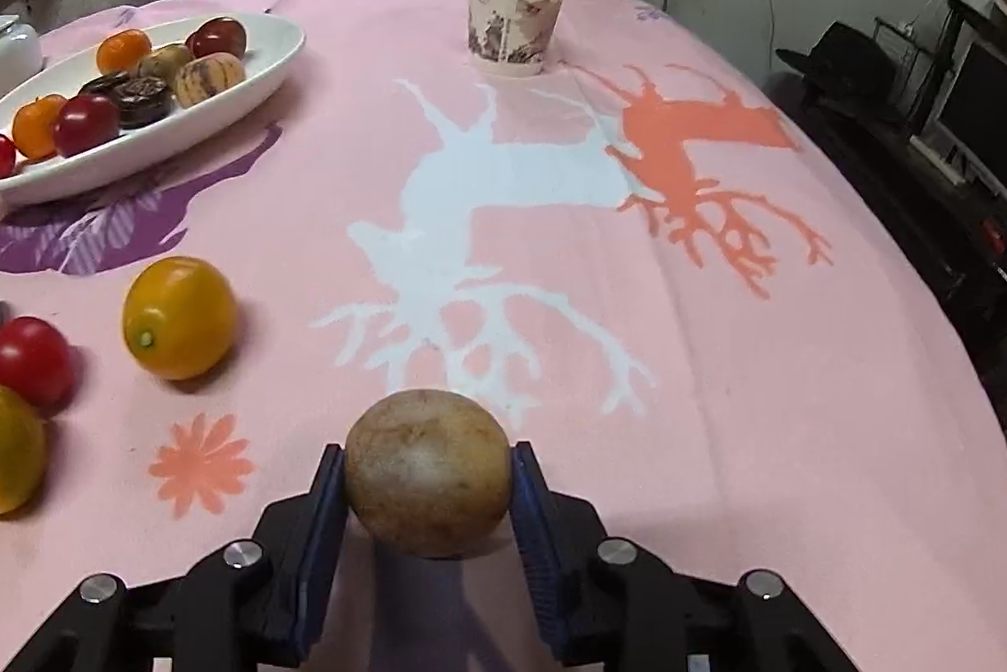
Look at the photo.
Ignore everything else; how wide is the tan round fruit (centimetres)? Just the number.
3.7
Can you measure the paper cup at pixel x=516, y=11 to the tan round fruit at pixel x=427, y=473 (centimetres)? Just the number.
28.3
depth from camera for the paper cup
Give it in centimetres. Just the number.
26.5
